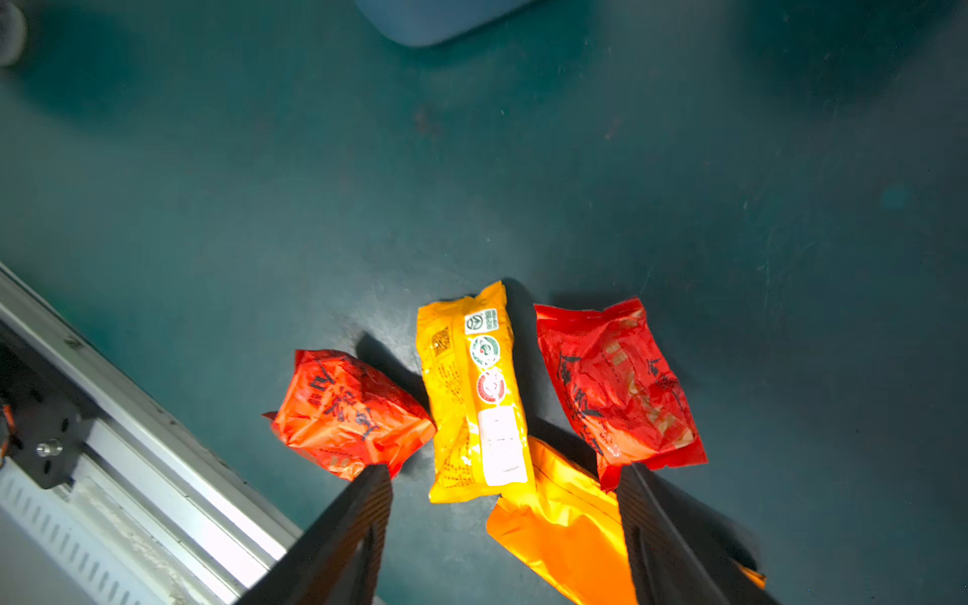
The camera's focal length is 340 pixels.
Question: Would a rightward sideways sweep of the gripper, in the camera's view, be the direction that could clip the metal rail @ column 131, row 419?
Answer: No

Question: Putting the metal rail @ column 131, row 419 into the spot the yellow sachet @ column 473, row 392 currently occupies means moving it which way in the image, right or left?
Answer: Right

